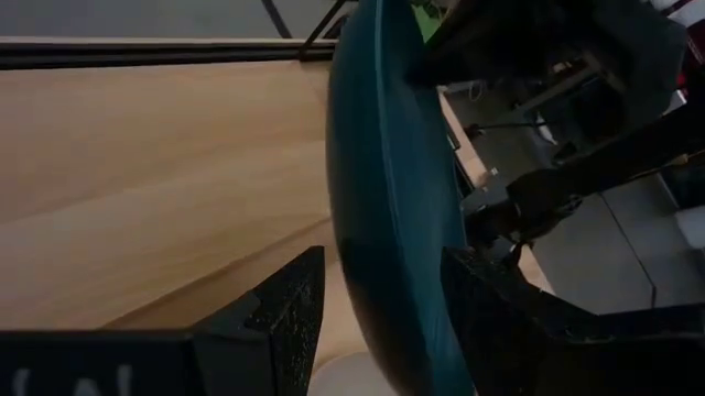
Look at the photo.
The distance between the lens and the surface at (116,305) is 24.4 centimeters.
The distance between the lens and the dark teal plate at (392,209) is 10.6 centimeters.
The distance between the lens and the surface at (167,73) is 33.9 centimeters.
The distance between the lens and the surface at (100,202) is 25.8 centimeters.
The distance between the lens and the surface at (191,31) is 151.3 centimeters.
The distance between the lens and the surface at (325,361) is 37.7 centimeters.
